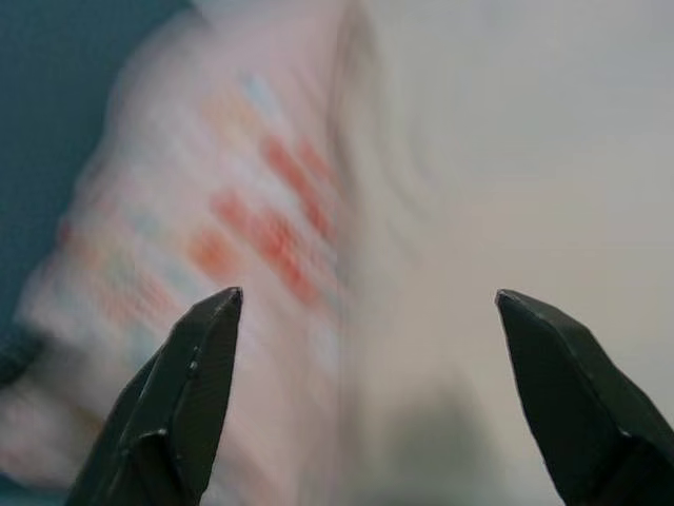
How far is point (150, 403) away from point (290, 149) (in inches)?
14.32

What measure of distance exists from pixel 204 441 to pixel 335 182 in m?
0.36

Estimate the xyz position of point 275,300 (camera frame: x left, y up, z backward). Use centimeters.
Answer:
(5.0, -4.2, -33.3)

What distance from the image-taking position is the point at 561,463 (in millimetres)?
83

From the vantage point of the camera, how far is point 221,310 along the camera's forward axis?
3.74 inches

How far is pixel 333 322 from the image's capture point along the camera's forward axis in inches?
13.96

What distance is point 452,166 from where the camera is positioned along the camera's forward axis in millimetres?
362

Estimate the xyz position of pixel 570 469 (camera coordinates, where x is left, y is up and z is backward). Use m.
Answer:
(-0.044, -0.043, -0.081)

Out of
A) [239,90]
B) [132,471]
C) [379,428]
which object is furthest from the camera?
[239,90]

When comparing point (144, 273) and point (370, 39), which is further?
point (370, 39)

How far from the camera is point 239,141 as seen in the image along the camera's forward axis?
14.58 inches

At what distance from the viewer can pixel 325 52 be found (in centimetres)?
53.8

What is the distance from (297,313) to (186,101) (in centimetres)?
21.6

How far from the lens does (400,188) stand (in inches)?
14.97

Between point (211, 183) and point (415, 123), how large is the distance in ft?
0.66

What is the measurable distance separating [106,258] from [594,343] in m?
0.31

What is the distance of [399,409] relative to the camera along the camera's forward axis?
0.963ft

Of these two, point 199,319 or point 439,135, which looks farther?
point 439,135

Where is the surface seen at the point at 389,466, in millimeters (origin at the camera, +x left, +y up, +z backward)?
(-33, -147, -283)

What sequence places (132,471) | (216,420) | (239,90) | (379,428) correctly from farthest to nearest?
(239,90) > (379,428) > (216,420) > (132,471)

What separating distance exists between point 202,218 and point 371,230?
0.470 ft

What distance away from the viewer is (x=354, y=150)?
1.415 ft

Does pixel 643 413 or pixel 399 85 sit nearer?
pixel 643 413
